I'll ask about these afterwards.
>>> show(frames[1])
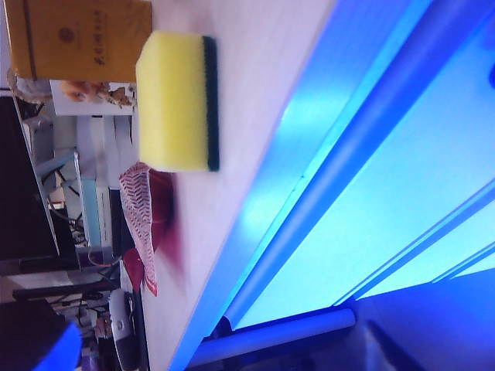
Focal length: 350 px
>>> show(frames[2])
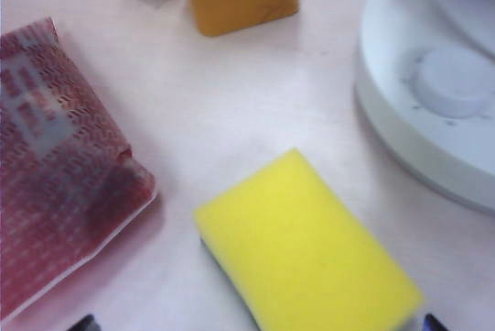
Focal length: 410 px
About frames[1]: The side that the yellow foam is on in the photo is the left.
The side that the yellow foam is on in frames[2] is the right.
